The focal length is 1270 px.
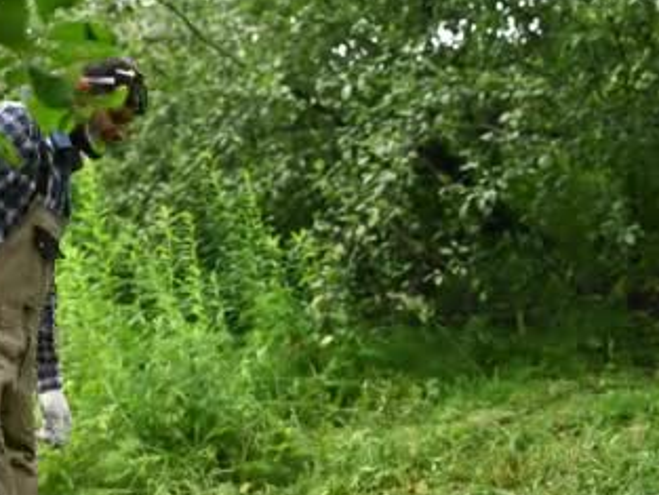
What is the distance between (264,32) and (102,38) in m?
5.27

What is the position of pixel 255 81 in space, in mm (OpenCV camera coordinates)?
(-362, -820, 6264)

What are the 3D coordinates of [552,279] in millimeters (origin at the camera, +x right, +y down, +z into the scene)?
(1108, 157, 6257)

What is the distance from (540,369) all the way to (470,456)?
1177 millimetres

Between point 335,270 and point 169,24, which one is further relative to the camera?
point 169,24

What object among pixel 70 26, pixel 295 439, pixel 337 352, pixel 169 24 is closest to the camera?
pixel 70 26

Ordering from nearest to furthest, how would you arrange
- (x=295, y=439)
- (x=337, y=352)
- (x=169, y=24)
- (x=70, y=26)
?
(x=70, y=26)
(x=295, y=439)
(x=337, y=352)
(x=169, y=24)

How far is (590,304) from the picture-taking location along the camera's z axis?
20.9 feet

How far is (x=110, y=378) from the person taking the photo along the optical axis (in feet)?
16.1

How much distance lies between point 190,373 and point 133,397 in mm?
279

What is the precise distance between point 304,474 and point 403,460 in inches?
14.6

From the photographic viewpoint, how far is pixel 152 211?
6.58m

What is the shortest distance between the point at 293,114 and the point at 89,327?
5.76 feet

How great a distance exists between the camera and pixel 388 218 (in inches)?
223

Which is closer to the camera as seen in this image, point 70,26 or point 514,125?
point 70,26

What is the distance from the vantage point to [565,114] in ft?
18.4

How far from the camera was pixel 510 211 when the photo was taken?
6296 millimetres

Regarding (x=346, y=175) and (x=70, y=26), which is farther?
(x=346, y=175)

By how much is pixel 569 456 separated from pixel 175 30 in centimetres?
351

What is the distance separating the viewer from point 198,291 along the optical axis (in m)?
5.48

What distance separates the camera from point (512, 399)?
17.6 ft

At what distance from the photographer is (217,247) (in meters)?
6.12

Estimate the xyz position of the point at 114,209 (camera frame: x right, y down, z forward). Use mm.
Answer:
(-1161, -205, 6909)
